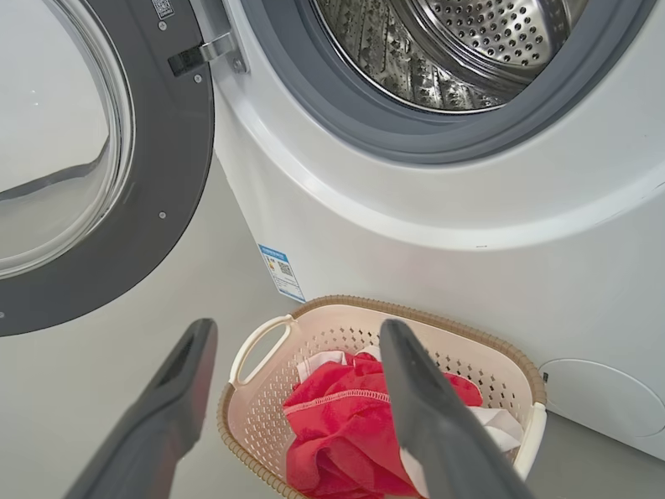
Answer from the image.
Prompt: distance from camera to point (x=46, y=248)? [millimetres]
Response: approx. 368 millimetres

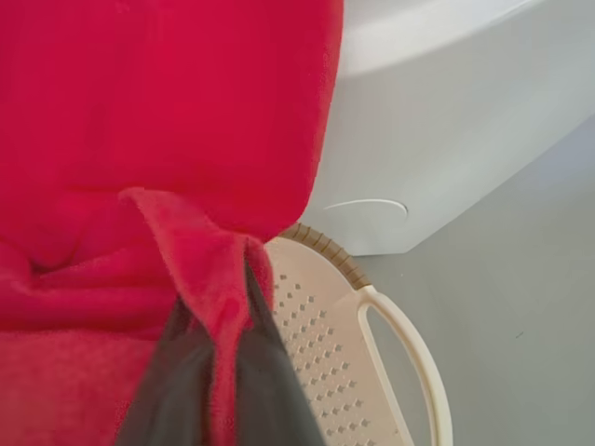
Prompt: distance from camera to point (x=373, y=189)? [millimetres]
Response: approx. 323 millimetres

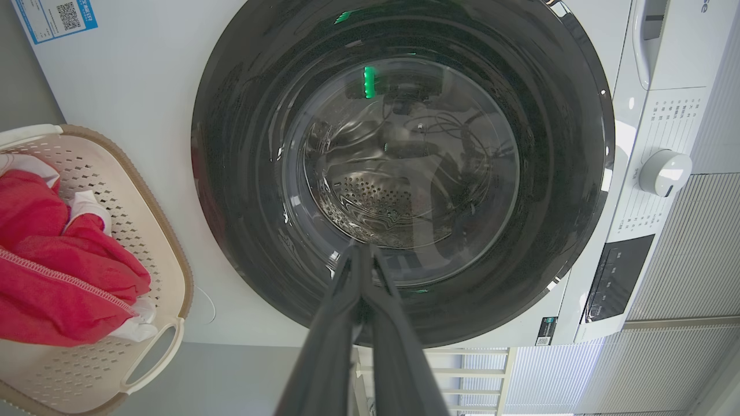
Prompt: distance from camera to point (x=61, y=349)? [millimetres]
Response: approx. 316 millimetres

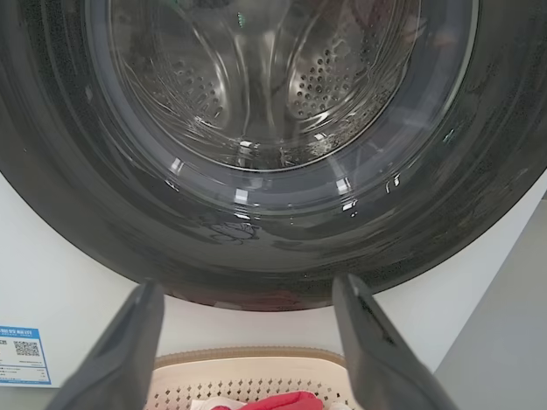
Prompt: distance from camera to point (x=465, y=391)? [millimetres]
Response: approx. 631 millimetres

